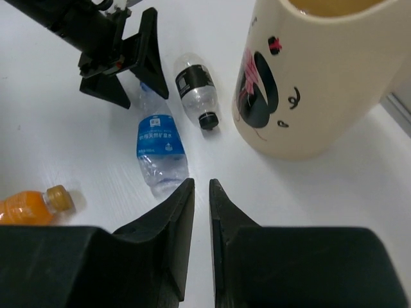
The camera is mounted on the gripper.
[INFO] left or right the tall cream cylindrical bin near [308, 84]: Right
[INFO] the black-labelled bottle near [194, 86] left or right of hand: Left
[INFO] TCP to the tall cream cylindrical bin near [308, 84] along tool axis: 0.140 m
